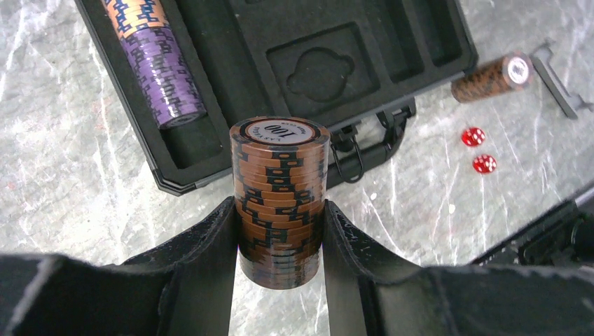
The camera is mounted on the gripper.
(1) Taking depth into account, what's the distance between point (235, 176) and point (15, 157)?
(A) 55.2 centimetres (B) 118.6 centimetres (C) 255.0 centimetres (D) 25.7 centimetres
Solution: (D)
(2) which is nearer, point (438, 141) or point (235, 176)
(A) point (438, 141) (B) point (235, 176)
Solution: (B)
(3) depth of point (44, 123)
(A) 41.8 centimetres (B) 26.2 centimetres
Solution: (B)
